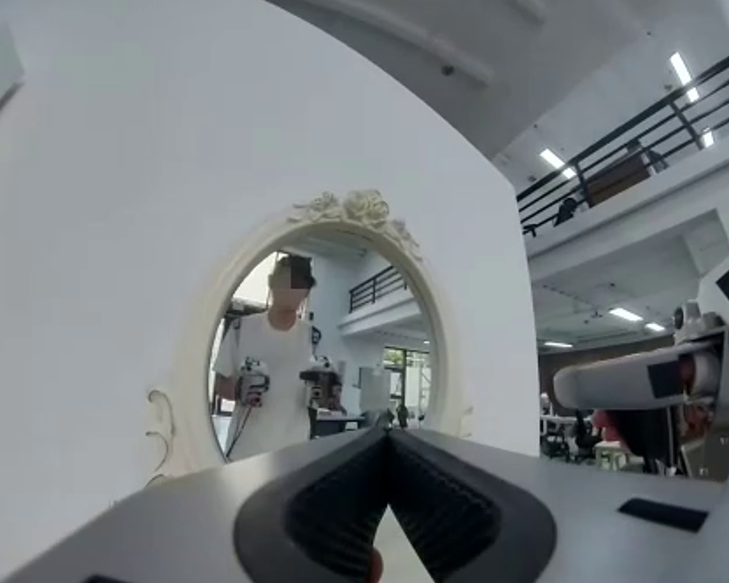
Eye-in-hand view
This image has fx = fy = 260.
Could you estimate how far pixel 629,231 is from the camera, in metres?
1.75 metres
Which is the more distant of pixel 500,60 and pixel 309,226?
Pixel 500,60
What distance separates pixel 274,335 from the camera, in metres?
0.46 metres
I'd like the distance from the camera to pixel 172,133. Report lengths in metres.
0.44 metres
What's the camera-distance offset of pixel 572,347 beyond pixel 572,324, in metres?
0.79 metres
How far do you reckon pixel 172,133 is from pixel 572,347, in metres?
7.55 metres
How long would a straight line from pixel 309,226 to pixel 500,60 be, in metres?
4.82 metres
